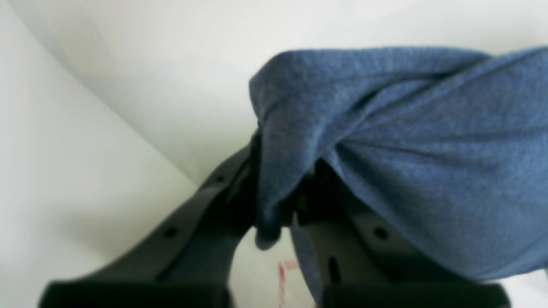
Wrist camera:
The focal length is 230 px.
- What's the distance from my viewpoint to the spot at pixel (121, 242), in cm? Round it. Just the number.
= 47
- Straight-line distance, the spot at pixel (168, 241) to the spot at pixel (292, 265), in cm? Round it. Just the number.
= 52
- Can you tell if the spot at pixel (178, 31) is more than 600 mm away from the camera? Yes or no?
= no
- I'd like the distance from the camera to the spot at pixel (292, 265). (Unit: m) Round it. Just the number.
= 0.53
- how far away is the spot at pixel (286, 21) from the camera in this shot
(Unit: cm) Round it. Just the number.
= 40
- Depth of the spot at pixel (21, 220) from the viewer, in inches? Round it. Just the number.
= 13
